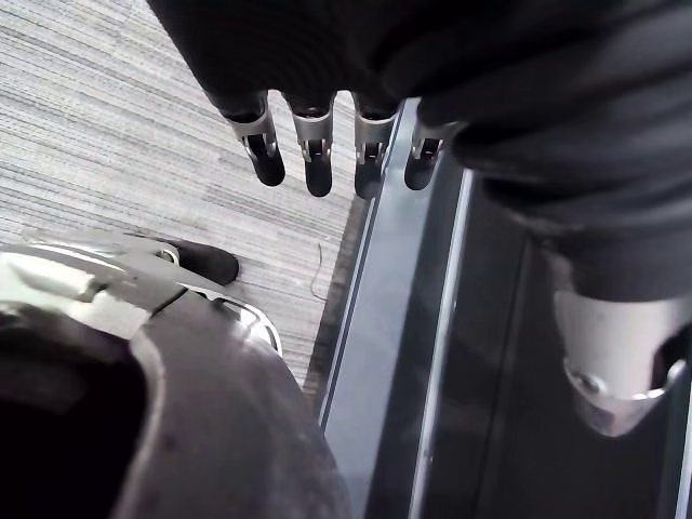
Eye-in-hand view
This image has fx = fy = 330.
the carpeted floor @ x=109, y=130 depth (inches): 19.8
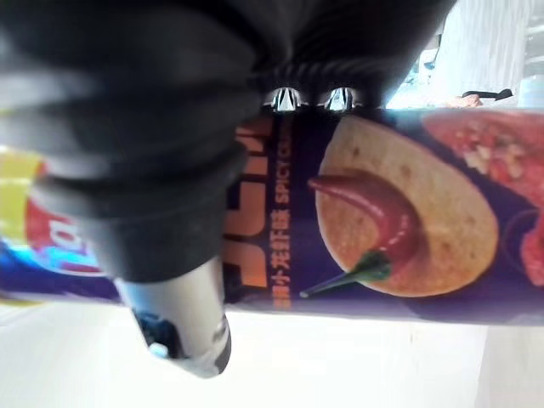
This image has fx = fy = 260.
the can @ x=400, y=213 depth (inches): 2.7
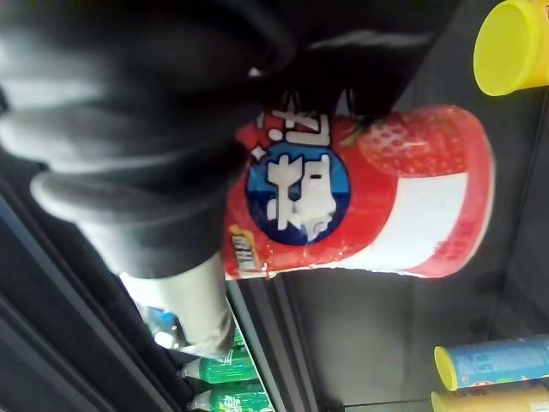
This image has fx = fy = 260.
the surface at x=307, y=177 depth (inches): 3.2
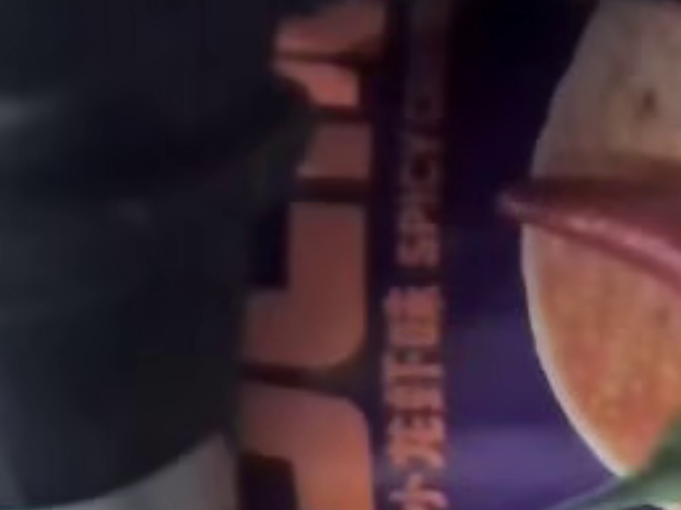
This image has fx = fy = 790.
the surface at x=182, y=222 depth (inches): 2.3
